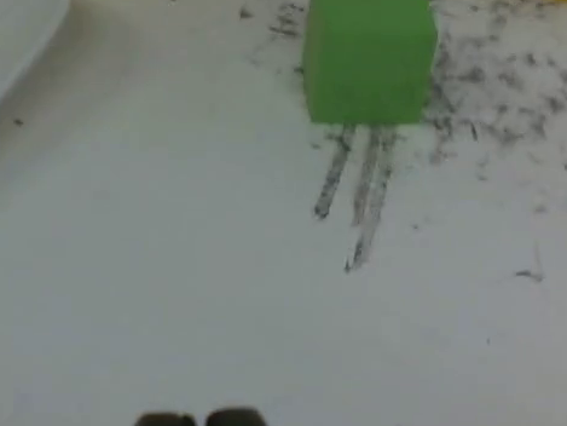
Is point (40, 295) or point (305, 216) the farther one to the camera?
point (305, 216)

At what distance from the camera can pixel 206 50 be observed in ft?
1.23

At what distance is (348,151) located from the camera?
0.34 metres

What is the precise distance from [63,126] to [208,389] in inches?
4.42

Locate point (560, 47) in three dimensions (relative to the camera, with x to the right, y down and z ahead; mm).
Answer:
(93, -56, 387)

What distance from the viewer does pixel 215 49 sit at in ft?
1.23

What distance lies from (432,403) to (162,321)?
0.227 ft

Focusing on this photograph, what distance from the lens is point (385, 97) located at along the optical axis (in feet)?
1.12

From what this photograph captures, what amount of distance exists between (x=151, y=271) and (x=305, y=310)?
42 mm

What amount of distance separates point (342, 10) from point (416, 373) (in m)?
0.12

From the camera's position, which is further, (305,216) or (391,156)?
(391,156)

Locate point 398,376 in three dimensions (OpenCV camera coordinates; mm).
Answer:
(28, 40, 273)

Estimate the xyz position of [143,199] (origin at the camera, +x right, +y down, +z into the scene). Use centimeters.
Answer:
(-4.0, -0.4, 31.4)

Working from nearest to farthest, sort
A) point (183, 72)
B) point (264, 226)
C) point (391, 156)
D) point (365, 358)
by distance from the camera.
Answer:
point (365, 358)
point (264, 226)
point (391, 156)
point (183, 72)

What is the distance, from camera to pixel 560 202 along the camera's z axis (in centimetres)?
32.7

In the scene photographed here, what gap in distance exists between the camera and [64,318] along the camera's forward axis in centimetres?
27.7

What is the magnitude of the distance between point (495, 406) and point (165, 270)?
0.296ft

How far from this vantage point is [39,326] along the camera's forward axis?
0.28 m

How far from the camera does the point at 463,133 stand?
348 millimetres

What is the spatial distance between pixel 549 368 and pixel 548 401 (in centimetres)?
1.1

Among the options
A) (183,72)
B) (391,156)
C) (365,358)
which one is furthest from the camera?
(183,72)

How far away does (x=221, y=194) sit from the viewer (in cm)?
31.8
